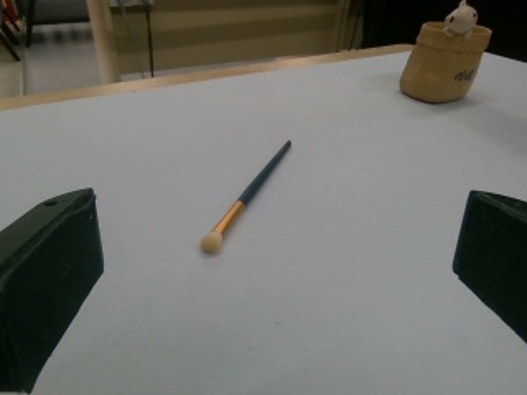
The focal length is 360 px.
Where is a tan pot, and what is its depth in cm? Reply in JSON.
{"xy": [443, 71], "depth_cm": 39.9}
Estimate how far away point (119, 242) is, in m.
0.223
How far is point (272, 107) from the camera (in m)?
0.399
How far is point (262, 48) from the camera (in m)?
1.790
